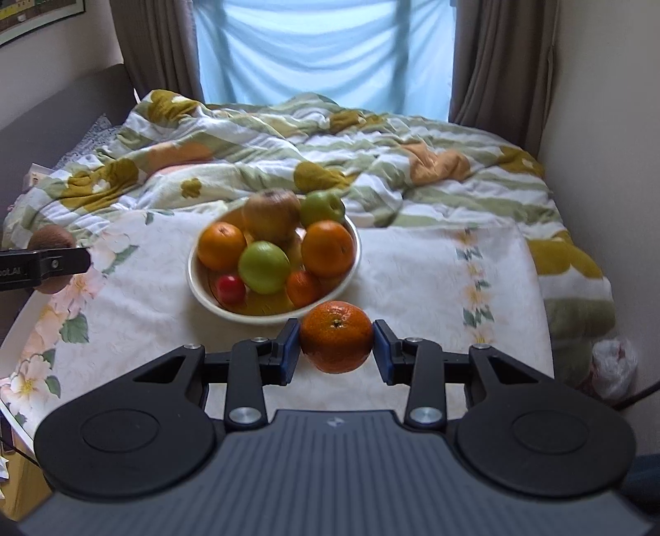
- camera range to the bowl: 31.7 cm
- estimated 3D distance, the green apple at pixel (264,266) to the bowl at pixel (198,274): 8.7 cm
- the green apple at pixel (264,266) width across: 5.1 cm
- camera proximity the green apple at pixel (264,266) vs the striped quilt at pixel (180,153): the green apple
